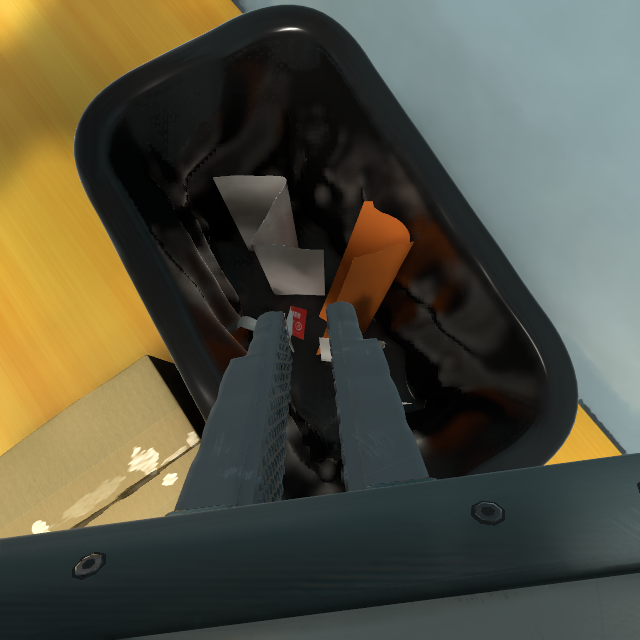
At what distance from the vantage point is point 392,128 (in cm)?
26.6

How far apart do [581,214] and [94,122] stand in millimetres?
297

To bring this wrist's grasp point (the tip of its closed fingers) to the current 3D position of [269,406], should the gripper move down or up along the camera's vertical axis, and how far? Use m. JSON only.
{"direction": "down", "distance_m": 0.018}

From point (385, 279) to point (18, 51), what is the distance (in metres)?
0.444

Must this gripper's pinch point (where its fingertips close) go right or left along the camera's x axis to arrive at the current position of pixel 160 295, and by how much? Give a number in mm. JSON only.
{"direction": "left", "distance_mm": 79}

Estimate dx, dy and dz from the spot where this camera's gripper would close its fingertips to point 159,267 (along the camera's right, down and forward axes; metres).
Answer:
(-0.081, -0.034, 0.047)

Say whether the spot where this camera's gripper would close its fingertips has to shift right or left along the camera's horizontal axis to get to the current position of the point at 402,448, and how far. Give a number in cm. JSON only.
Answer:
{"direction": "right", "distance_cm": 2.3}

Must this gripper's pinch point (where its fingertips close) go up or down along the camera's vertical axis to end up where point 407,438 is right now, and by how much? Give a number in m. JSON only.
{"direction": "down", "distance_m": 0.021}

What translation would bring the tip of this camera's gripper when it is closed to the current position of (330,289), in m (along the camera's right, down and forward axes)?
(0.013, -0.030, 0.178)

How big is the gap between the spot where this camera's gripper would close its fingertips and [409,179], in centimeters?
11.6

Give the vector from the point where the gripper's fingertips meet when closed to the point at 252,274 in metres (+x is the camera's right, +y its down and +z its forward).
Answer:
(-0.055, -0.046, 0.214)

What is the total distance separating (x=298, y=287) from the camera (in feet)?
1.294

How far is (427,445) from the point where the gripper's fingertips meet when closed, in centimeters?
10.2

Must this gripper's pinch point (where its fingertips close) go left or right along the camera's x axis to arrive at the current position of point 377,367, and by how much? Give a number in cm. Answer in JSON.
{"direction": "right", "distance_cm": 2.2}

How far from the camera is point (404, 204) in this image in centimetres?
28.7

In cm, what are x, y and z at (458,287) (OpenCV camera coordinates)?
(8.0, -1.9, 27.5)

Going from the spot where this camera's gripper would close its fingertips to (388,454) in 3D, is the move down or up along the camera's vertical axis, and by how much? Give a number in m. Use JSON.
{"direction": "down", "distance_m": 0.023}

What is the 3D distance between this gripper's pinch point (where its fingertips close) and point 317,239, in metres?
0.232

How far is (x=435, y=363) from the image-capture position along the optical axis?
1.126 feet

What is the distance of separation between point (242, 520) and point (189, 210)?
0.322 m
